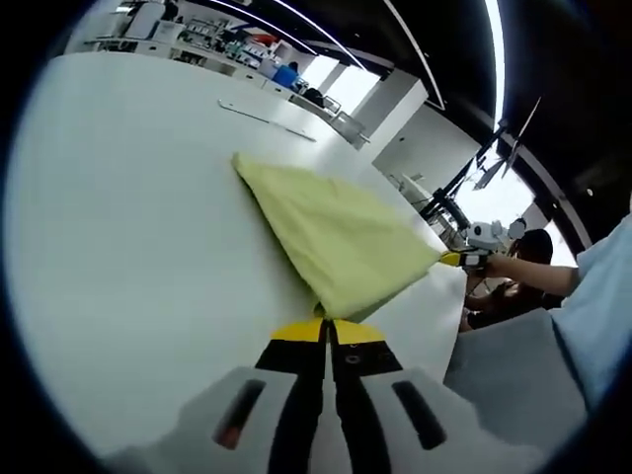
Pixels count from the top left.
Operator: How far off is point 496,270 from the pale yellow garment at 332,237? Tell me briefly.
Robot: 442mm
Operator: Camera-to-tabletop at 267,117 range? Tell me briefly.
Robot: 447mm or so.
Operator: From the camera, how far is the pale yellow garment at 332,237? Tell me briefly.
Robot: About 213mm from the camera.
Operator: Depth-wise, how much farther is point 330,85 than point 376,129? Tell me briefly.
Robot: About 1337mm.
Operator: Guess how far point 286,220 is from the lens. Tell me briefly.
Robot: Around 183mm.
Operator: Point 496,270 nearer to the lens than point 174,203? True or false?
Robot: False.
